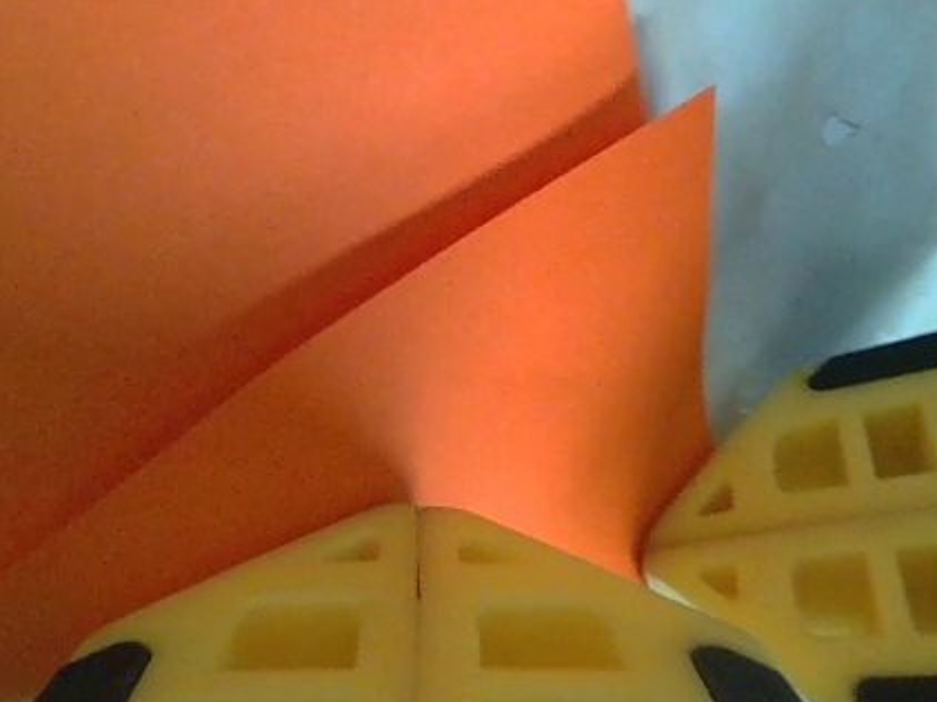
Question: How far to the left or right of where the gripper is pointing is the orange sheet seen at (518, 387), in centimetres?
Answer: 1.1cm right or so.

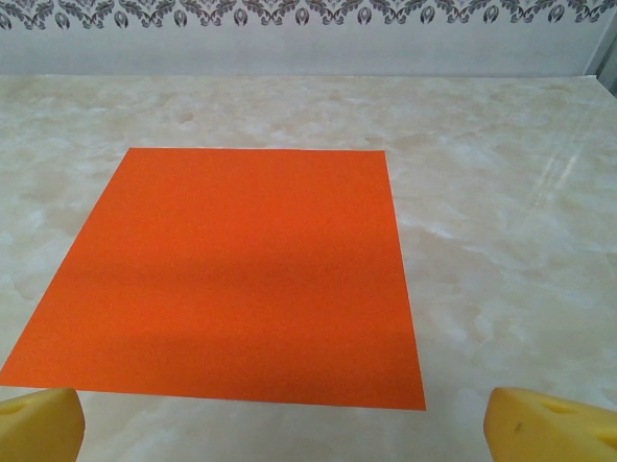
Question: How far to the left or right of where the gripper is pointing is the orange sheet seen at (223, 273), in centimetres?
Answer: 3.3cm left or so.

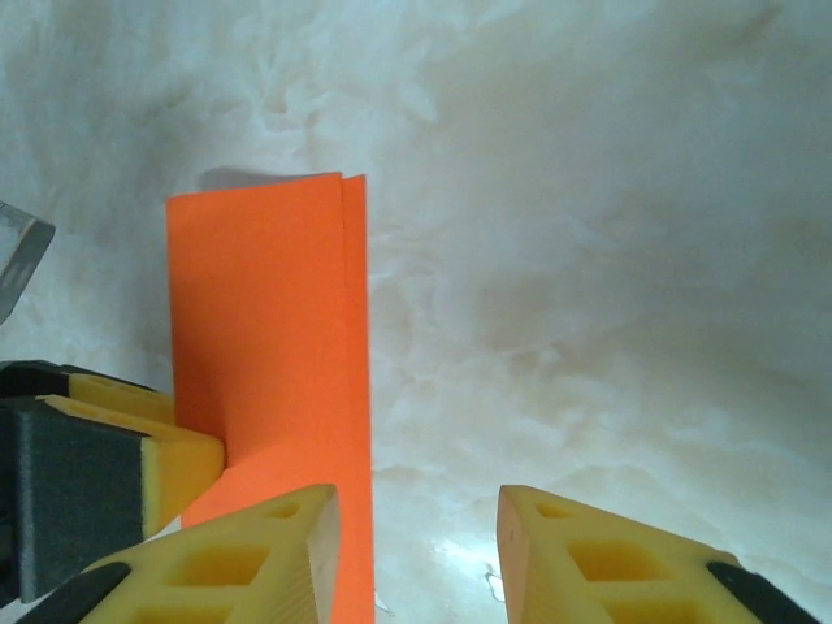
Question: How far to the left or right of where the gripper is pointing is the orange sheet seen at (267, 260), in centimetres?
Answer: 5.6cm left or so.

